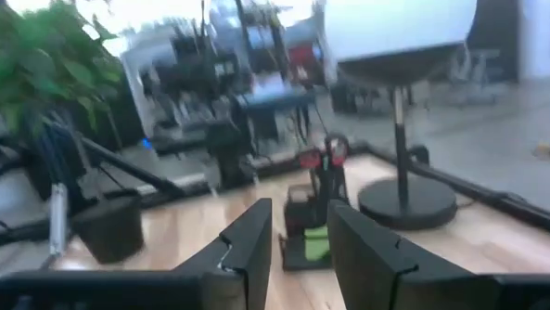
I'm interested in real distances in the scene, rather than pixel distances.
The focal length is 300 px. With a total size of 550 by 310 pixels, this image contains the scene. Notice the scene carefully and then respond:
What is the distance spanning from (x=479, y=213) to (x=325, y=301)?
289mm

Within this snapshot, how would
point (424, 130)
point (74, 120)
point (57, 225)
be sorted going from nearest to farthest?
point (74, 120)
point (57, 225)
point (424, 130)

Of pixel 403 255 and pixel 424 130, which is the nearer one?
pixel 403 255

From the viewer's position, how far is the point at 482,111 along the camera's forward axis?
3.99 m

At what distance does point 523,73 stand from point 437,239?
5.11 meters

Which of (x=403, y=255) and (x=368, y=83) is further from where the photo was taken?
(x=368, y=83)

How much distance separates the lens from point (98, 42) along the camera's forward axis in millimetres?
464

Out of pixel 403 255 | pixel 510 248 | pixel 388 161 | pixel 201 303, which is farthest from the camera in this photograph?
pixel 388 161

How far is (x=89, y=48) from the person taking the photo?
0.45 metres

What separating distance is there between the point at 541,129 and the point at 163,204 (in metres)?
3.82

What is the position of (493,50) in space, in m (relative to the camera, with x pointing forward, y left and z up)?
(4.253, -3.089, 1.473)

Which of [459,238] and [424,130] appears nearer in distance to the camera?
[459,238]

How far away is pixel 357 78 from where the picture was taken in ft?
1.49

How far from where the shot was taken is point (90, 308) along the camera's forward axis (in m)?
0.04

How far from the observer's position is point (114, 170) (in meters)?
0.71

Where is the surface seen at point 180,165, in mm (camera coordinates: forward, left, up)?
(1181, 373, -42)

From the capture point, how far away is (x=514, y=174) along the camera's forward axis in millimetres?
2295

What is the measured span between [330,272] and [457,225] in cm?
20.9

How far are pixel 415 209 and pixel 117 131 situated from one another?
139.24 inches

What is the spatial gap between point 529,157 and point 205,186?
2.92m

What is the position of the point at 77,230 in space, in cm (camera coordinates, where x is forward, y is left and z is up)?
(48.2, 32.2, -12.3)

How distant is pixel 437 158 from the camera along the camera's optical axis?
2.85 m

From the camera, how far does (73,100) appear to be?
0.46 m
